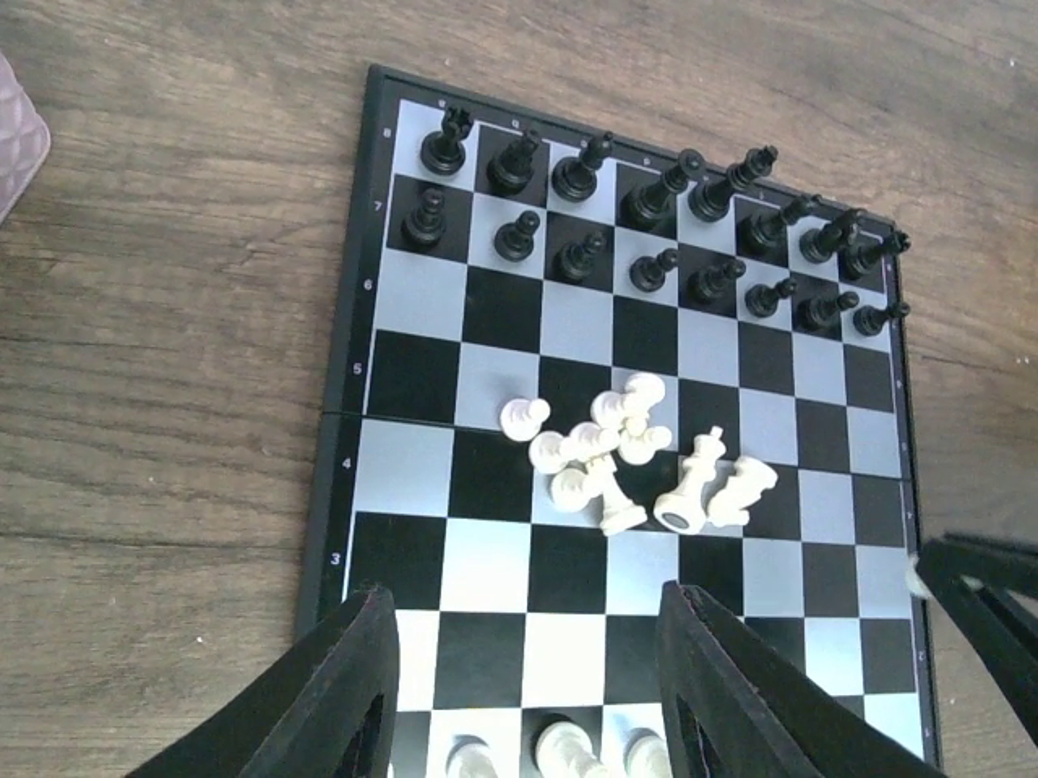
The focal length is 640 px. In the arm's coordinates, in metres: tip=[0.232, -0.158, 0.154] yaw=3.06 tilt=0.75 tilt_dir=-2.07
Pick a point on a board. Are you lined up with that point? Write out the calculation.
Board: at (527, 608)
Spot straight below the gripper: (391, 584)
Offset right in the image ≈ 0.049 m
Offset up in the image ≈ -0.009 m
Image right, in the arm's axes = (cos(yaw), sin(yaw)) = (cos(3.06), sin(3.06)) = (-0.997, 0.082)
Image up, in the arm's axes = (-sin(yaw), cos(yaw)) = (-0.082, -0.997)
Move = offset right * image right + offset up * image up = 0.049 * (-0.997, 0.082) + (-0.009) * (-0.082, -0.997) = (-0.048, 0.013) m
Goal = tip + move = (0.232, -0.158) + (-0.048, 0.013) = (0.184, -0.145) m
Length of the move = sqrt((-0.048)^2 + 0.013^2) = 0.050 m
Lined up (within 0.02 m)? 0.050 >= 0.02, so no
